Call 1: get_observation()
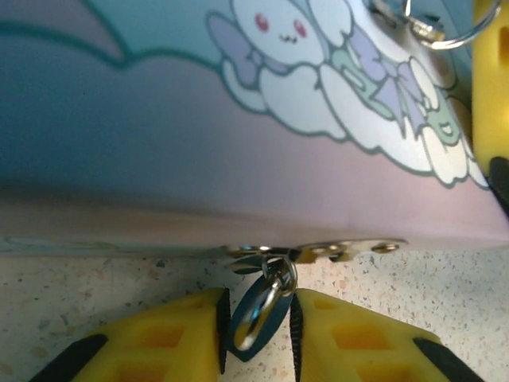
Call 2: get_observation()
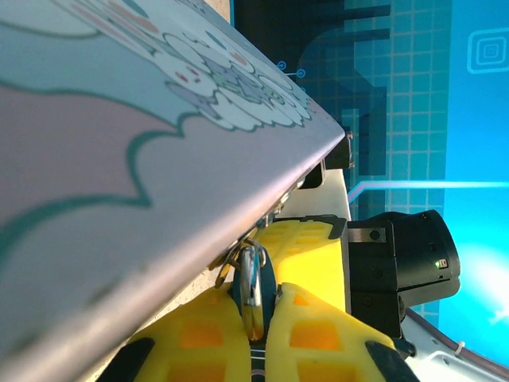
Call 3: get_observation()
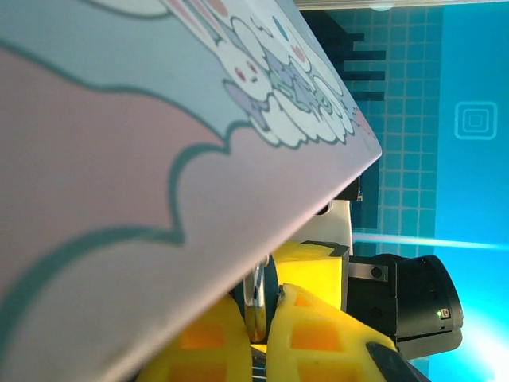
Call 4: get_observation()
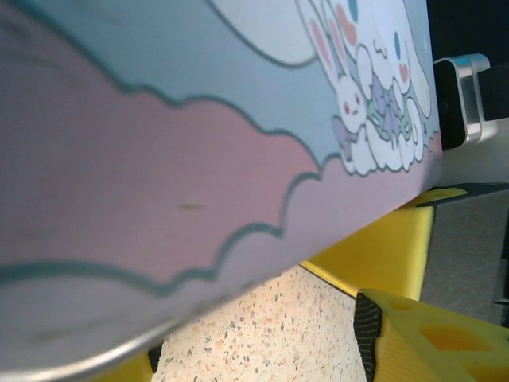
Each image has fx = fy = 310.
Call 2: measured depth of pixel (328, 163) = 20 centimetres
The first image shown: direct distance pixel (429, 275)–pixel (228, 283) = 14 centimetres
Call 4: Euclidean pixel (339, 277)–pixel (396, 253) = 2 centimetres
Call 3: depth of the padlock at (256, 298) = 8 centimetres
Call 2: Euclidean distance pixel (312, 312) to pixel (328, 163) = 14 centimetres
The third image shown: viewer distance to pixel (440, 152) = 61 centimetres
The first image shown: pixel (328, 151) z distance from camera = 4 centimetres
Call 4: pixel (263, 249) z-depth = 6 centimetres
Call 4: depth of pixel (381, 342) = 7 centimetres
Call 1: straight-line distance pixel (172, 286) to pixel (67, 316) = 3 centimetres
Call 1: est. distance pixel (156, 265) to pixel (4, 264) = 4 centimetres
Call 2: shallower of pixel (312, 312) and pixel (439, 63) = pixel (312, 312)
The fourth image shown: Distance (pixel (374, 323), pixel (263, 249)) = 4 centimetres
